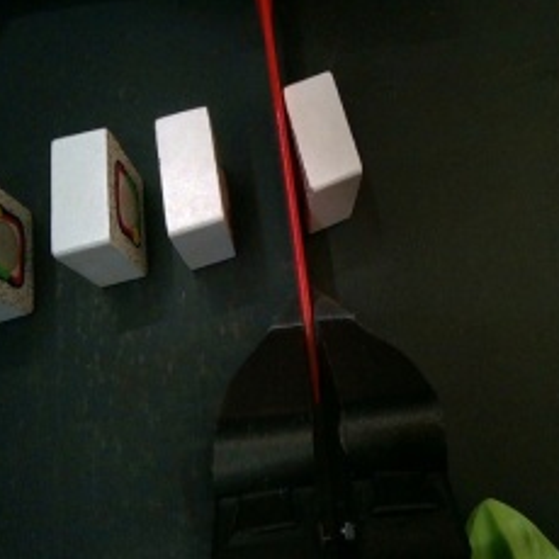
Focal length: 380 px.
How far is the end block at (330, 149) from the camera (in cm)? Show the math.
True size ~ 2.1 cm
Endpoints: (297, 156), (352, 145)
Size in the image = sqrt((352 - 297)**2 + (156 - 145)**2) = 56 px
Distance from the camera = focal length * true size / size in the image = 380 * 2.1 / 56 = 14.2 cm
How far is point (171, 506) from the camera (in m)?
0.150
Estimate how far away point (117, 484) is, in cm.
15.2
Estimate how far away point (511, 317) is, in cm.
16.8
